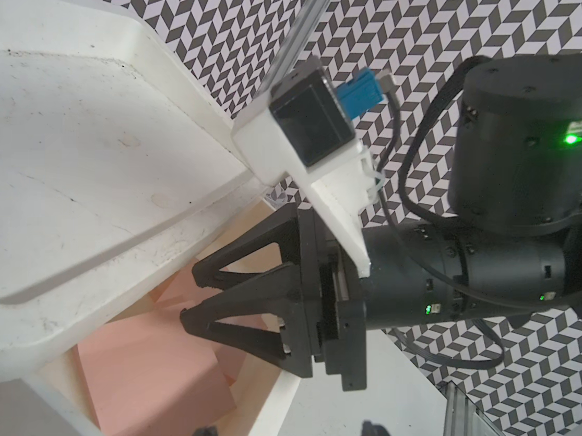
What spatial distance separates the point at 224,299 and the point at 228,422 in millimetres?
77

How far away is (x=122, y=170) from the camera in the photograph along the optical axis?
0.22 metres

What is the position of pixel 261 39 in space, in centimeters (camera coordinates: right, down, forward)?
(-5.9, -33.9, 73.0)

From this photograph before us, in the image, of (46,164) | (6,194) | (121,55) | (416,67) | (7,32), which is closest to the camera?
(6,194)

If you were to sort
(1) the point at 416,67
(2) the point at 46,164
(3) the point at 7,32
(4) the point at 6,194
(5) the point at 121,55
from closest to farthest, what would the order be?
(4) the point at 6,194
(2) the point at 46,164
(3) the point at 7,32
(5) the point at 121,55
(1) the point at 416,67

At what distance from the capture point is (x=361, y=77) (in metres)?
0.17

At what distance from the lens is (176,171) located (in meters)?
0.26

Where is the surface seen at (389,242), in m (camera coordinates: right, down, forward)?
(0.054, 0.013, 0.194)

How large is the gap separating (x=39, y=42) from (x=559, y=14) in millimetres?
731

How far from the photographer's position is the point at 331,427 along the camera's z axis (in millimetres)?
492

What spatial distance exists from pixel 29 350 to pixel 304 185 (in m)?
0.12

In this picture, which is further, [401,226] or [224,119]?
[224,119]

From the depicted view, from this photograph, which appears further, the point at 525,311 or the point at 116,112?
the point at 116,112

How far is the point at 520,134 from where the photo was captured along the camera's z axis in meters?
0.15

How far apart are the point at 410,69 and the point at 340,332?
659 mm

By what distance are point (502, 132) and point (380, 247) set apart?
7.5cm

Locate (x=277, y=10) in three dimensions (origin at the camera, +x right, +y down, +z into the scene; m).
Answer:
(-0.026, -0.381, 0.712)

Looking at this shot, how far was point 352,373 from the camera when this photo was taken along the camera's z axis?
18.8 cm

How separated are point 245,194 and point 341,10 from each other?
0.62 metres

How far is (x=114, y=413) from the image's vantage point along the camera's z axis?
19.9 cm

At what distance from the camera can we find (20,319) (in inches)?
4.59

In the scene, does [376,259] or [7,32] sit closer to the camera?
[376,259]

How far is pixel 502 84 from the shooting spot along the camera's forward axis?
15.4cm
